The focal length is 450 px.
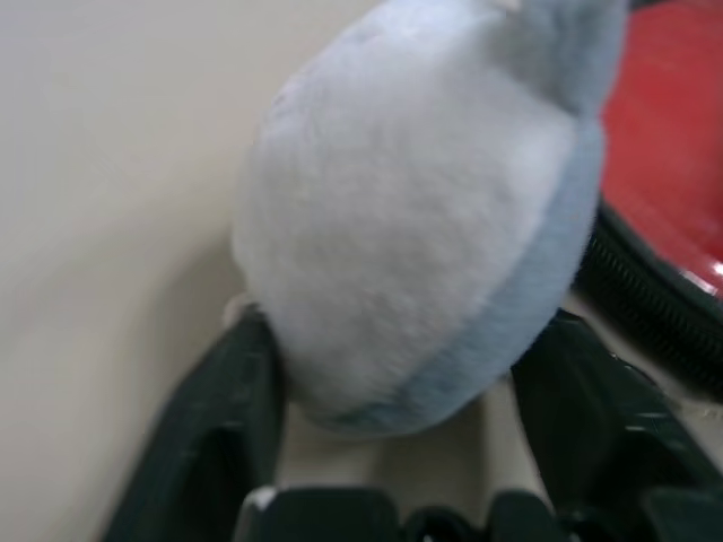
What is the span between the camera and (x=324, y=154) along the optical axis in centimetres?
7.3

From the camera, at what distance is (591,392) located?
2.64 inches

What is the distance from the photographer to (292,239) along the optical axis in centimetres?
7.5

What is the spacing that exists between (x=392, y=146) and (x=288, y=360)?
0.134 ft

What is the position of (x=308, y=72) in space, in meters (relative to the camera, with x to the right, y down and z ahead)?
(-0.010, -0.038, 0.084)

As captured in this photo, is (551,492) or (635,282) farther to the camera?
(635,282)

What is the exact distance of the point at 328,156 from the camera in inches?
2.84

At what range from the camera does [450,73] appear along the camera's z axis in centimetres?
6.7

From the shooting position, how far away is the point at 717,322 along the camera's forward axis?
94 mm

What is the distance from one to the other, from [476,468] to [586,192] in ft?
0.190

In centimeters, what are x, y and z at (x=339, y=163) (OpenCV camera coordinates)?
(-0.3, -1.8, 7.1)

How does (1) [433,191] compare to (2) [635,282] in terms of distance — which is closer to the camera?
(1) [433,191]

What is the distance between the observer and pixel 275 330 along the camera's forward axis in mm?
80

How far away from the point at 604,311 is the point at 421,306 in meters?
0.069

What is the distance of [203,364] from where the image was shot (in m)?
0.071

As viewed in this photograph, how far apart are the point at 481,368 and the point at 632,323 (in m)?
0.060

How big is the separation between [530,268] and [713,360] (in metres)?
0.064

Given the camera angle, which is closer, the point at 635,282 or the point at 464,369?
the point at 464,369

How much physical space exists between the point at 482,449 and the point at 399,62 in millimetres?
76

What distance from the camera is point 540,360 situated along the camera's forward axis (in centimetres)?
8.0

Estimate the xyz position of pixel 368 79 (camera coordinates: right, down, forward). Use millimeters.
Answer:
(1, -32, 74)
